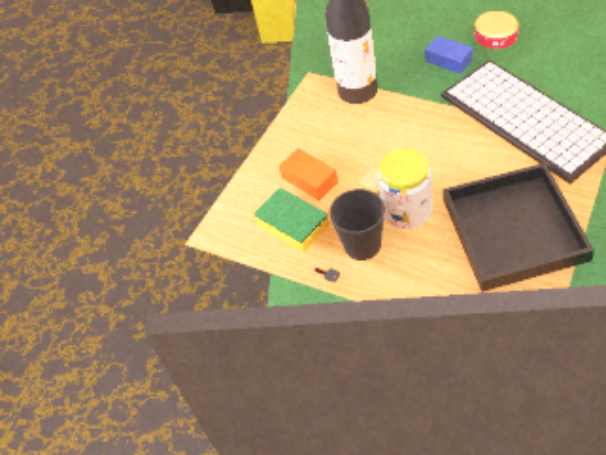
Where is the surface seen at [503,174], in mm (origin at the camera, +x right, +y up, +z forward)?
(323, 84, 1197)

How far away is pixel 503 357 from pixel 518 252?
0.456 meters

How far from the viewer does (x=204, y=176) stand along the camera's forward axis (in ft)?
8.371

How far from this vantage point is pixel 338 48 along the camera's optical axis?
1291 millimetres

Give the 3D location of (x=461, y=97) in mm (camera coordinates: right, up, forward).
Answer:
(286, 234, 1335)

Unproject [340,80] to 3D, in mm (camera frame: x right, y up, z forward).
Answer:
(67, 266, 1357)

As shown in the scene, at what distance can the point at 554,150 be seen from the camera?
1226 millimetres

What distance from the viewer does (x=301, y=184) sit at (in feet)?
4.158

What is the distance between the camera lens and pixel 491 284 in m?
1.097

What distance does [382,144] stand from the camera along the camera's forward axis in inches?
51.89

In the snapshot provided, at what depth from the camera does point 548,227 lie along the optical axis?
45.39 inches

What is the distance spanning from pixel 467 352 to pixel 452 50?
33.04 inches

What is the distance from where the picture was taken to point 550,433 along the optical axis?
0.846m

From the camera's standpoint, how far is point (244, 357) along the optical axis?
0.722 metres
